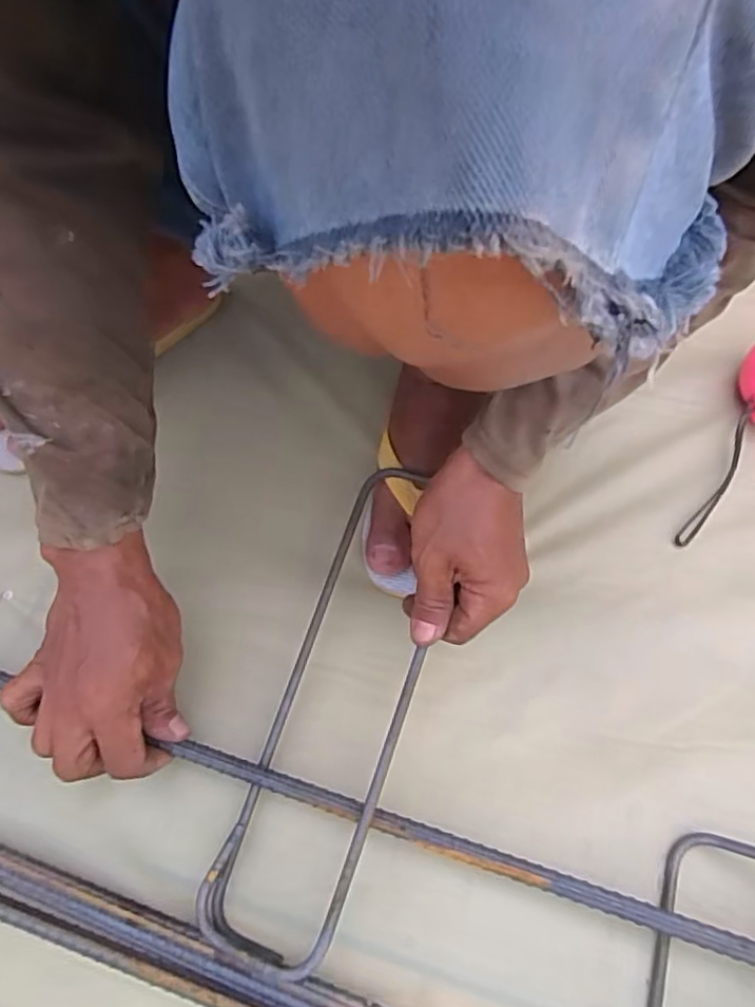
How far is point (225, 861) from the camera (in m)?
0.41
